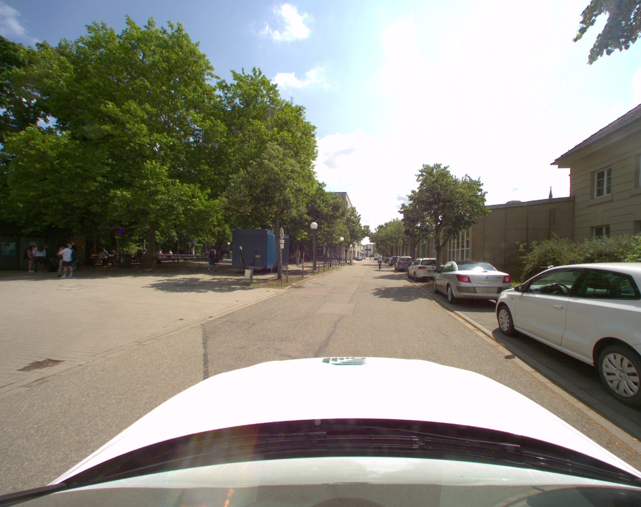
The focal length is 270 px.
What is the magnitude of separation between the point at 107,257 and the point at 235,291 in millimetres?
19733

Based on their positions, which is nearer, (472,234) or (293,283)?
(293,283)

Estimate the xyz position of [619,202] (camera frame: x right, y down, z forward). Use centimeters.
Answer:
(1521, -256, 1251)

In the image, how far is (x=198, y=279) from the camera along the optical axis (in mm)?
15091

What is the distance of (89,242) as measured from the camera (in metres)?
28.5

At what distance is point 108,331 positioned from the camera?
18.6ft

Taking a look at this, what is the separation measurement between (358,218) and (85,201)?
131 ft

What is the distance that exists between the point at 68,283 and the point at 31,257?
9.01m

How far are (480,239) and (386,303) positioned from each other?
1156cm

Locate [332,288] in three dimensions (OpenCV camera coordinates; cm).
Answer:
(61, 173, 1319)

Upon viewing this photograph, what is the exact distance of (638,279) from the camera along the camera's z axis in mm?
2580

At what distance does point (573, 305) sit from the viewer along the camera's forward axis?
3.23 metres

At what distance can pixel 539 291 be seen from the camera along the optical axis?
4.18 meters

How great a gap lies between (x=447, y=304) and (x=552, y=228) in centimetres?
1316

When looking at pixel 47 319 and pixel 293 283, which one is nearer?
pixel 47 319

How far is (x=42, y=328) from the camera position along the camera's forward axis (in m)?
5.81

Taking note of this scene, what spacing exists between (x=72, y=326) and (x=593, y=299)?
9.00 m

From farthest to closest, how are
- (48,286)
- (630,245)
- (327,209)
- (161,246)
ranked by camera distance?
1. (161,246)
2. (327,209)
3. (48,286)
4. (630,245)

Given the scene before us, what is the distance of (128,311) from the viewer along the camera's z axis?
7.41 metres

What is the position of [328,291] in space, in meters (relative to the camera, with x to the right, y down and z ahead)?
(0.42, 1.72, 12.22)

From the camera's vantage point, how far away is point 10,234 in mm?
18888

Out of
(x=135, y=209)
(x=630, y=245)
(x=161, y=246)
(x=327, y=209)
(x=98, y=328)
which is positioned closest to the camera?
(x=98, y=328)

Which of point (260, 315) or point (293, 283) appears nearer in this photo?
point (260, 315)
